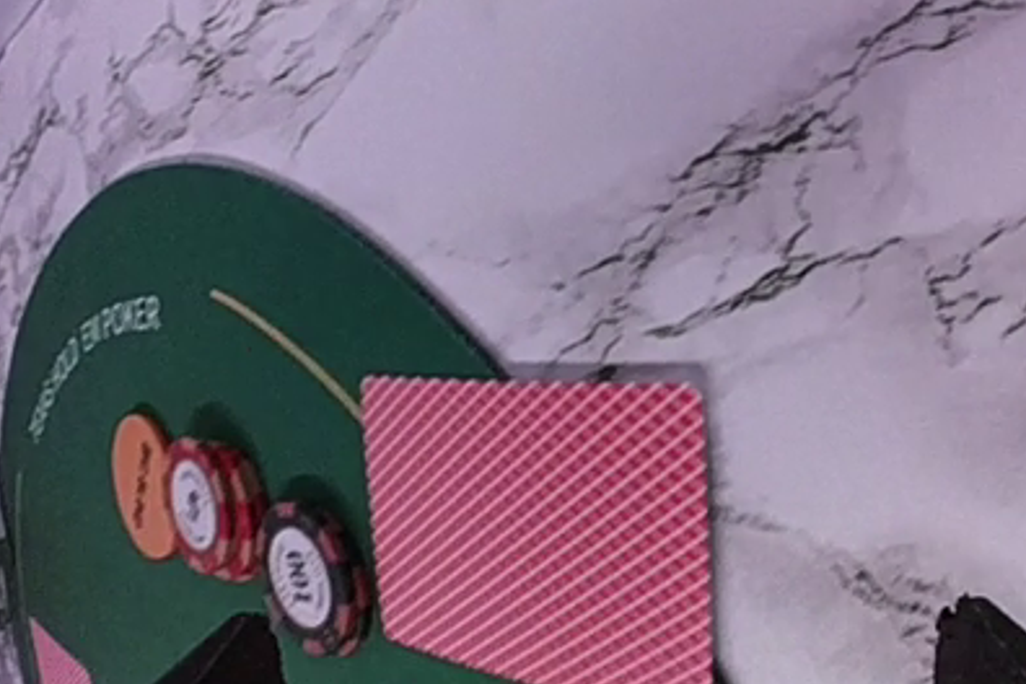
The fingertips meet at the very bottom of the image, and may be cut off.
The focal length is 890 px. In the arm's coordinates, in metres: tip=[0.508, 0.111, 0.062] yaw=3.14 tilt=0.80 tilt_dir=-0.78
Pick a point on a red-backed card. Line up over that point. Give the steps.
Red-backed card: at (540, 522)
Going straight down, the gripper lands at: (799, 553)
Gap right in the image ≈ -0.053 m
Gap up in the image ≈ -0.001 m
Image right, in the arm's axes = (cos(yaw), sin(yaw)) = (cos(3.14), sin(3.14)) = (-1.000, 0.002)
Image up, in the arm's axes = (-sin(yaw), cos(yaw)) = (-0.002, -1.000)
Move = gap right * image right + gap up * image up = -0.053 * (-1.000, 0.002) + (-0.001) * (-0.002, -1.000) = (0.053, 0.001) m
New position = tip + move = (0.508, 0.111) + (0.053, 0.001) = (0.561, 0.112) m
Distance to move = sqrt(0.053^2 + 0.001^2) = 0.053 m
Lined up to begin with (within 0.02 m)? 0.053 >= 0.02, so no
